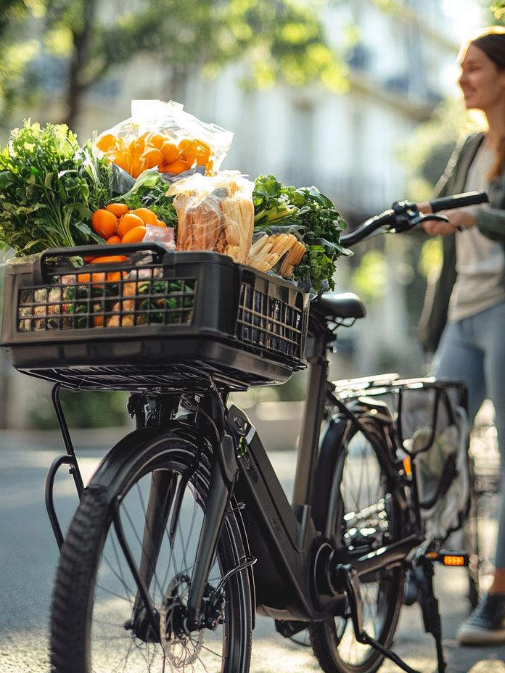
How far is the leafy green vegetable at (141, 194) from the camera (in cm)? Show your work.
Endpoints: (124, 193), (176, 225)
Physical size ≈ 14.2 cm
Apparent size = √((176 − 124)² + (225 − 193)²) = 61 px
Focal length ≈ 1110 px
Depth = focal length × physical size / apparent size = 1110 × 14.2 / 61 = 258.4 cm
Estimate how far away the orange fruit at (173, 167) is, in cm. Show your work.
Endpoints: (159, 171), (186, 160)
Physical size ≈ 7.1 cm
Apparent size = √((186 − 159)² + (171 − 160)²) = 29 px
Depth = focal length × physical size / apparent size = 1110 × 7.1 / 29 = 271.8 cm
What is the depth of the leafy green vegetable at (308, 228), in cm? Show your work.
Endpoints: (254, 184), (334, 283)
Physical size ≈ 31.5 cm
Apparent size = √((334 − 254)² + (283 − 184)²) = 127 px
Depth = focal length × physical size / apparent size = 1110 × 31.5 / 127 = 275.3 cm
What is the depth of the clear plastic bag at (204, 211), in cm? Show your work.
Endpoints: (237, 170), (237, 262)
Physical size ≈ 20.4 cm
Apparent size = 262 − 170 = 92 px
Depth = focal length × physical size / apparent size = 1110 × 20.4 / 92 = 246.1 cm
